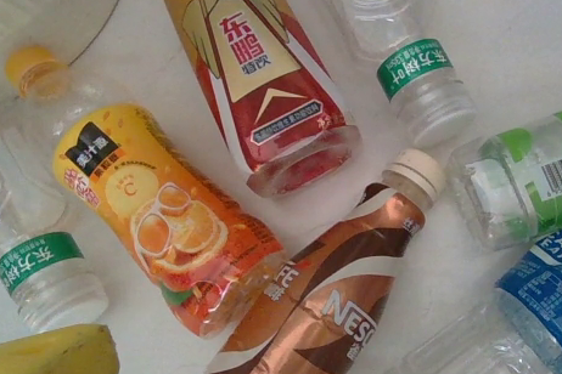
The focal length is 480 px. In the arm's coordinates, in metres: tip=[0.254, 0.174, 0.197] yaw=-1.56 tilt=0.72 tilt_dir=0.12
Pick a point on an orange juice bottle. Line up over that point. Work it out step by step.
Orange juice bottle: pixel (209, 256)
Going straight down, the gripper lands at: (377, 321)
Offset right in the image ~ -0.078 m
Offset up in the image ~ 0.030 m
Image right, in the arm's axes = (cos(yaw), sin(yaw)) = (cos(-1.56), sin(-1.56)) = (0.011, -1.000)
Image up, in the arm's axes = (-sin(yaw), cos(yaw)) = (1.000, 0.011)
Move = offset right * image right + offset up * image up = -0.078 * (0.011, -1.000) + 0.030 * (1.000, 0.011) = (0.029, 0.078) m
Target = tip + move = (0.254, 0.174) + (0.029, 0.078) = (0.283, 0.252) m
Length of the move = sqrt(0.029**2 + 0.078**2) = 0.083 m
Already lined up (within 0.02 m)? 0.083 >= 0.02, so no
